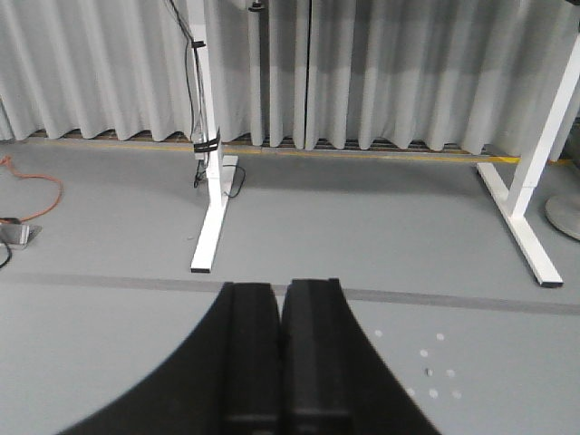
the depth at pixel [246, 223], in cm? approx. 155.1 centimetres
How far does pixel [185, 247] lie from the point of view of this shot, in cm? approx. 143.9 centimetres
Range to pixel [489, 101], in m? approx. 1.765 metres
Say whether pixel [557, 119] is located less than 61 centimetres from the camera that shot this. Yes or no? no
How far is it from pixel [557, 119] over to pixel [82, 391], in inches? approx. 57.3 inches
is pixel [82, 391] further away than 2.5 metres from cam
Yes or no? no
